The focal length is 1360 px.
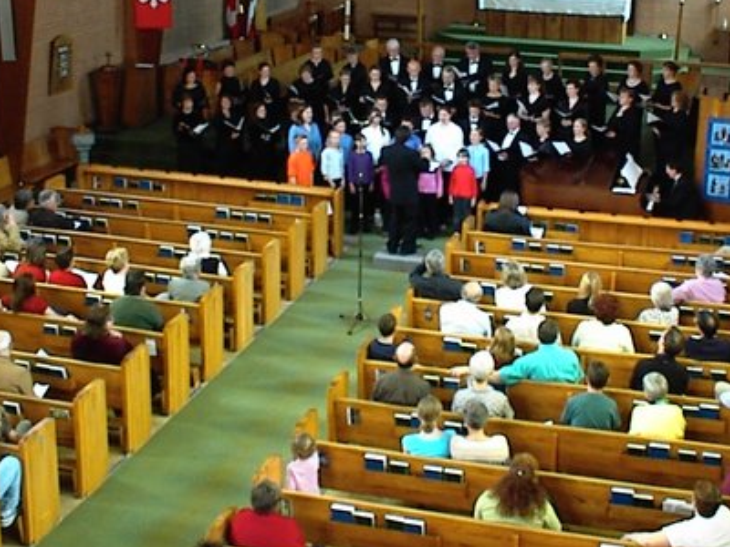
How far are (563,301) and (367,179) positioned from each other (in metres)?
3.57

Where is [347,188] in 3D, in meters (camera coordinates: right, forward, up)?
(-0.19, 14.98, 0.93)

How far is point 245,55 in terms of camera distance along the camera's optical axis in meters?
20.1

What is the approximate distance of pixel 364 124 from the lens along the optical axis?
51.7 feet

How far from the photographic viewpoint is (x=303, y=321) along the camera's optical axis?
12169 mm

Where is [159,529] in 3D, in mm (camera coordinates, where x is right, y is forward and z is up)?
(-1283, 8565, -1603)

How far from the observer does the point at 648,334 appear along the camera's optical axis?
1007cm

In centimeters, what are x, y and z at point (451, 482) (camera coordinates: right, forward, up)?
(50, 789, -121)

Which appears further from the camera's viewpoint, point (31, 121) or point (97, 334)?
point (31, 121)

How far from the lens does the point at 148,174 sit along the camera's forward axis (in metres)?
14.4

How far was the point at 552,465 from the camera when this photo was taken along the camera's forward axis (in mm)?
8301

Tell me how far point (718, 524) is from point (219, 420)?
14.1 ft

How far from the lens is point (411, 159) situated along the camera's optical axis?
535 inches

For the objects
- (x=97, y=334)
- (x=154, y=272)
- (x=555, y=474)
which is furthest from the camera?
(x=154, y=272)

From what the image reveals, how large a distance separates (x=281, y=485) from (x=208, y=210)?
583 centimetres

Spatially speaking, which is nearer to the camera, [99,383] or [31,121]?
[99,383]

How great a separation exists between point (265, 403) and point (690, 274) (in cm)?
390

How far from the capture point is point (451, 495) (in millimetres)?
7920

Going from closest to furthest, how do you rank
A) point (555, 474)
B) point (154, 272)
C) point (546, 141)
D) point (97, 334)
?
point (555, 474), point (97, 334), point (154, 272), point (546, 141)

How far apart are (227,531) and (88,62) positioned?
453 inches

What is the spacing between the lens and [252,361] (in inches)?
443

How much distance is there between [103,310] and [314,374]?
7.07ft

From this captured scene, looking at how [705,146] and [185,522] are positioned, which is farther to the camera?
[705,146]
